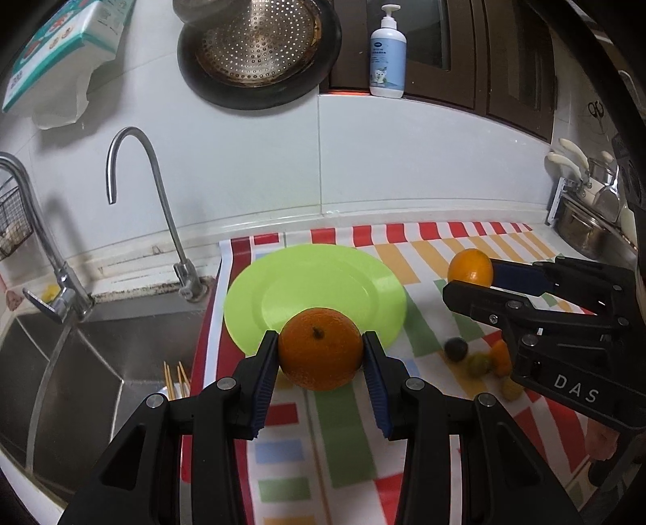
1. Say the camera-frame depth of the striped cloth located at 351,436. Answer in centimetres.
Approximately 17.9 centimetres.
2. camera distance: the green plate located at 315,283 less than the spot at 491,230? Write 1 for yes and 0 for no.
1
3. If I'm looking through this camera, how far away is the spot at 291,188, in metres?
I'd estimate 0.382 metres.
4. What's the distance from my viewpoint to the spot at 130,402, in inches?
14.3 inches from the camera.
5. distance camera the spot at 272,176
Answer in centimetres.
I'd estimate 36.3 centimetres.
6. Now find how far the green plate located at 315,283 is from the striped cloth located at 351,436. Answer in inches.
Somewhere around 8.0 inches.
